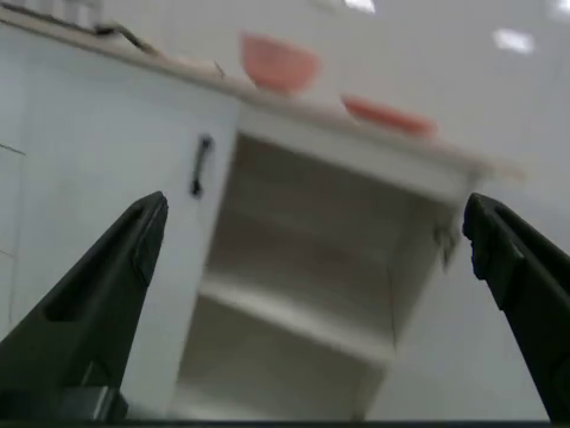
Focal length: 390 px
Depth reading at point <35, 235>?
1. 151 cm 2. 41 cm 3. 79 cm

3

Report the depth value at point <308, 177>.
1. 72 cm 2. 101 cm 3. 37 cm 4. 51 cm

2

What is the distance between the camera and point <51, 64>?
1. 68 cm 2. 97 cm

1

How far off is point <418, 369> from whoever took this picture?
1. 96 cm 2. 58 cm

2

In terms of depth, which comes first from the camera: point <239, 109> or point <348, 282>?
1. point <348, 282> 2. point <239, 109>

2

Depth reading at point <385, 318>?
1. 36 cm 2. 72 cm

2

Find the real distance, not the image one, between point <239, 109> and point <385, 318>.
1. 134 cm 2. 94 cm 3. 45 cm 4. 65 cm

3

